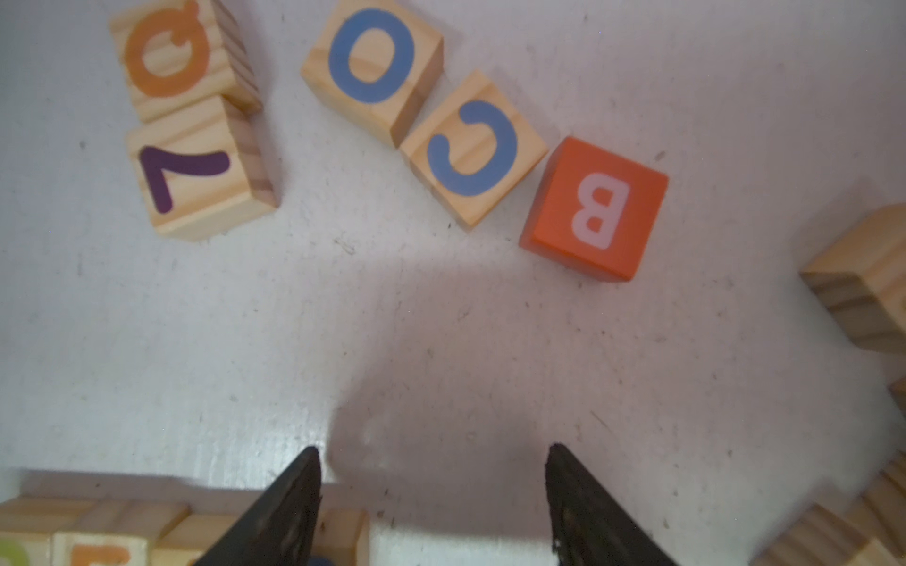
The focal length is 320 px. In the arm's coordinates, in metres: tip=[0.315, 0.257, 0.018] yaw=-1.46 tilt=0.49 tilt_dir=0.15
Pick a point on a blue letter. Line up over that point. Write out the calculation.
Blue letter: at (373, 18)
Where the gripper would land: (442, 450)
Gap right in the image ≈ -0.020 m
Gap up in the image ≈ 0.121 m
Image right, in the arm's axes = (cos(yaw), sin(yaw)) = (cos(-1.46), sin(-1.46)) = (0.111, -0.994)
Image up, in the arm's axes = (-sin(yaw), cos(yaw)) = (0.994, 0.111)
Move = gap right · image right + gap up · image up = -0.020 · (0.111, -0.994) + 0.121 · (0.994, 0.111) = (0.118, 0.033) m
New position = tip + move = (0.315, 0.257) + (0.118, 0.033) = (0.433, 0.290) m
Length of the move = √(0.118² + 0.033²) = 0.123 m
Lined up to begin with (within 0.02 m)? 0.123 ≥ 0.02, so no
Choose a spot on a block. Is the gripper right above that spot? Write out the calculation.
Block: at (473, 150)
Where the gripper would land: (442, 450)
Gap right in the image ≈ 0.009 m
Gap up in the image ≈ 0.086 m
Image right, in the arm's axes = (cos(yaw), sin(yaw)) = (cos(-1.46), sin(-1.46)) = (0.111, -0.994)
Image up, in the arm's axes = (-sin(yaw), cos(yaw)) = (0.994, 0.111)
Move = gap right · image right + gap up · image up = 0.009 · (0.111, -0.994) + 0.086 · (0.994, 0.111) = (0.086, 0.001) m
New position = tip + move = (0.315, 0.257) + (0.086, 0.001) = (0.401, 0.258) m
Length of the move = √(0.086² + 0.001²) = 0.086 m
Lined up (within 0.02 m)? 0.086 ≥ 0.02, so no
